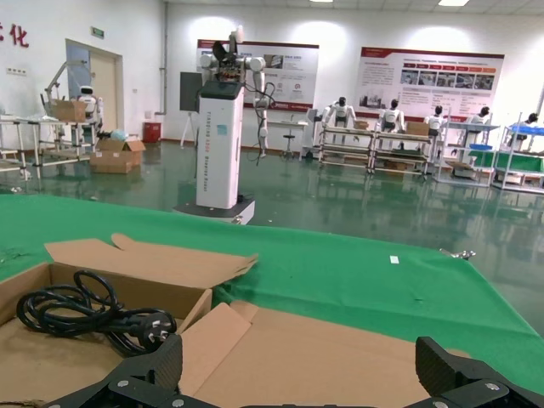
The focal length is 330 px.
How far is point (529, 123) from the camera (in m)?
5.270
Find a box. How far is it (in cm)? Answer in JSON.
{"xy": [66, 110], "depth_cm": 468.8}
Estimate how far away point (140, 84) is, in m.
6.608
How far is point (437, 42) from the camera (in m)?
5.900
